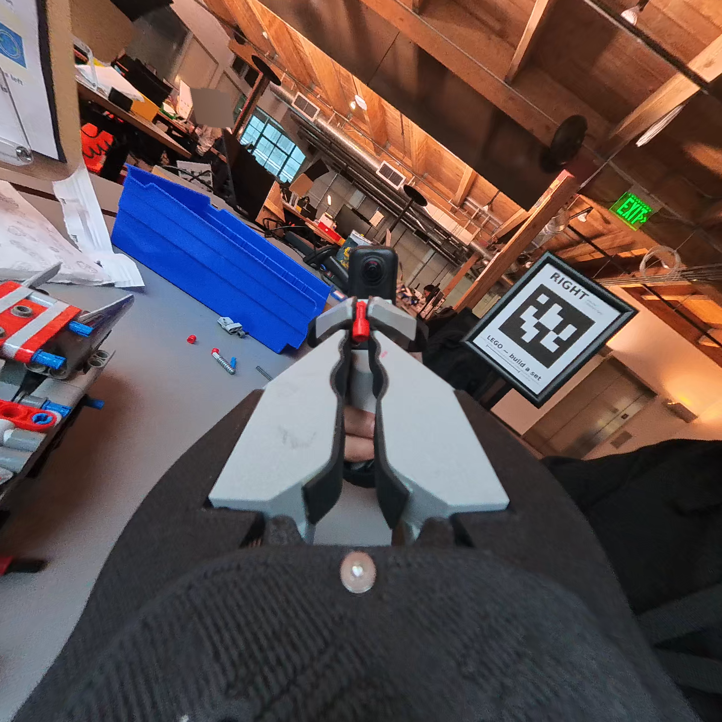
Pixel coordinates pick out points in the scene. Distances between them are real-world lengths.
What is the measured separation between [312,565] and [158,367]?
0.28 m

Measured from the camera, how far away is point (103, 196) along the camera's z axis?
0.52 meters

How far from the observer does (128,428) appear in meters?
0.21

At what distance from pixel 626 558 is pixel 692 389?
644.1cm

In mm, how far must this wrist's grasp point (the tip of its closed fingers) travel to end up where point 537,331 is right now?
737

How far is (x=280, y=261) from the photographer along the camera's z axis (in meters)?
0.59

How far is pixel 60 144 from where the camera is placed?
312 millimetres

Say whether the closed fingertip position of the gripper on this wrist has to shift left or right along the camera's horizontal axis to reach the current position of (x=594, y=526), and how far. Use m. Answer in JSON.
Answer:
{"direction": "right", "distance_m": 0.229}

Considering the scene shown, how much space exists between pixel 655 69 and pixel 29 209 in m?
4.15

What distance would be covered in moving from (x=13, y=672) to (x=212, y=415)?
0.17 metres

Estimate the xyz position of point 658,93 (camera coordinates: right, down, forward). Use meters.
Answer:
(2.408, -2.164, 2.450)

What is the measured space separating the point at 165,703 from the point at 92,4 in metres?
2.20

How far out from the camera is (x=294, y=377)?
0.10 m

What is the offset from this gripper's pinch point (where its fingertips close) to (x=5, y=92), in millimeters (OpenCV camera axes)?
(-309, -219, 111)

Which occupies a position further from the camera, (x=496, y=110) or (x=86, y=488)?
(x=496, y=110)

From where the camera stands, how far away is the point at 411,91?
3615 millimetres

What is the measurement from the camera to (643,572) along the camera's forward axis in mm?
245

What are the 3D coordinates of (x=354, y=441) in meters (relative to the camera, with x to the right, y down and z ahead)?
(-0.005, 0.060, 0.225)

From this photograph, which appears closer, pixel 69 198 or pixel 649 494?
pixel 649 494

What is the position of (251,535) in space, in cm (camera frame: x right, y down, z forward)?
(-2.1, 3.4, 5.9)

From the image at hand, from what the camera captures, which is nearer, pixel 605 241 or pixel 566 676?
pixel 566 676

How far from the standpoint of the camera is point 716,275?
3.08 meters

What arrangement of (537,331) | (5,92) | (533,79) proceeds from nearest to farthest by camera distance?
(5,92), (537,331), (533,79)

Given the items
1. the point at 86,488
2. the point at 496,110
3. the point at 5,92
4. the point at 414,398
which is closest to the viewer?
the point at 414,398

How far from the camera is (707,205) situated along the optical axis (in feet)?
10.03

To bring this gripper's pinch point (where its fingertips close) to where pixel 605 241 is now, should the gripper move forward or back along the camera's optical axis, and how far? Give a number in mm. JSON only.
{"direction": "forward", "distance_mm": 4234}

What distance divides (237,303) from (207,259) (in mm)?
66
